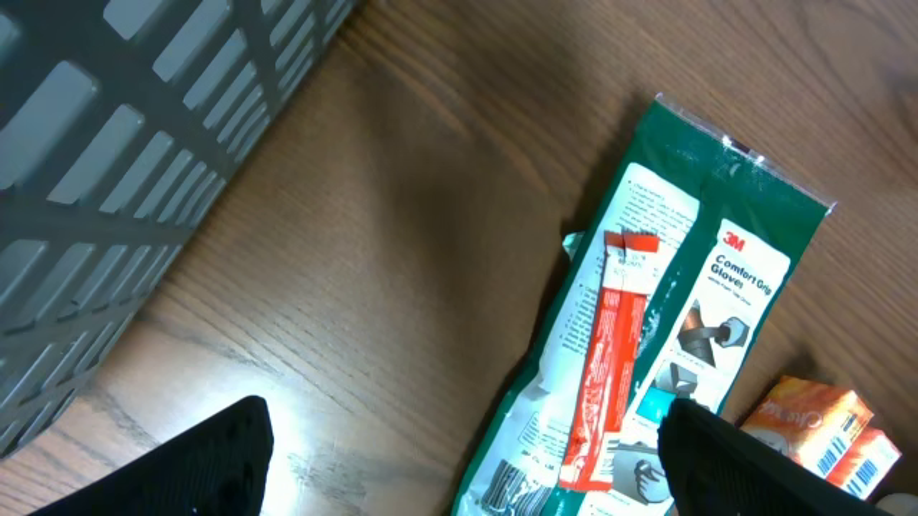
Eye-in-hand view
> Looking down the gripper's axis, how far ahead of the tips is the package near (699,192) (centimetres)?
Approx. 19.4 cm.
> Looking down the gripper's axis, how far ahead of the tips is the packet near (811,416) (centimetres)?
Approx. 14.7 cm.
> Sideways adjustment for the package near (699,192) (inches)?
Best guess: 5.5 in right.
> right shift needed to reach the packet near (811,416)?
Yep
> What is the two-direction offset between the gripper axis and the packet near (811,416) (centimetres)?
The gripper should go 22.0 cm right and 14.5 cm down.
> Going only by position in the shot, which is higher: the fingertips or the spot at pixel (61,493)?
In the shot, the fingertips appear higher than the spot at pixel (61,493).
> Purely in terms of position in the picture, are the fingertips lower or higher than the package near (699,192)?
In the picture, the fingertips appear lower than the package near (699,192).
